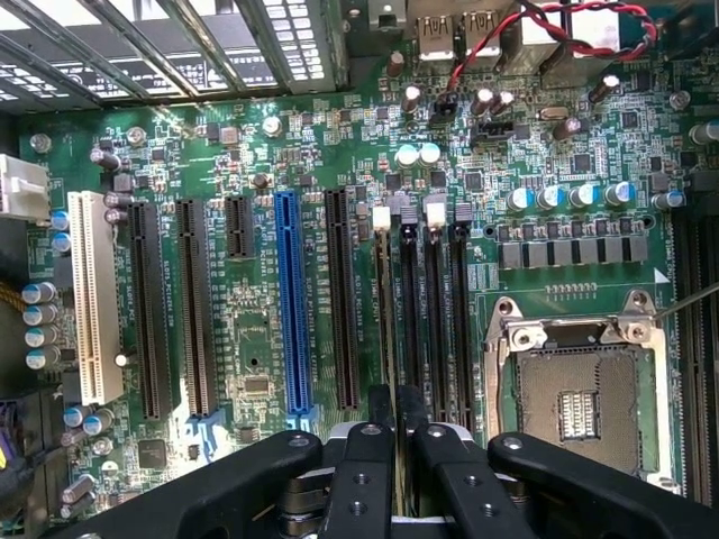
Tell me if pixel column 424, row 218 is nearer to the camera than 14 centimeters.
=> no
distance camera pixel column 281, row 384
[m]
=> 0.191 meters
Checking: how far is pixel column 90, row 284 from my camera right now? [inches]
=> 7.0 inches
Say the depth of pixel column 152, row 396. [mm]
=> 182 millimeters
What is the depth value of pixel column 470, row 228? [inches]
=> 7.0 inches
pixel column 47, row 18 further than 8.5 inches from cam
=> no
